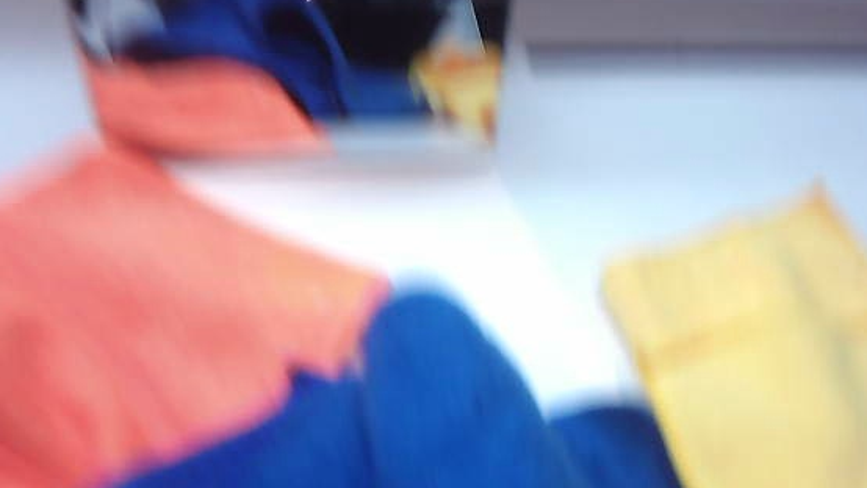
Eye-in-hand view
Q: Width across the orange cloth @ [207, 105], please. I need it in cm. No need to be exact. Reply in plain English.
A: The width of the orange cloth @ [207, 105] is 4 cm.
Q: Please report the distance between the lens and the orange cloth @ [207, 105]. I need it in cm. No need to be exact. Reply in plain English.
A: From where the picture was taken, the orange cloth @ [207, 105] is about 34 cm away.
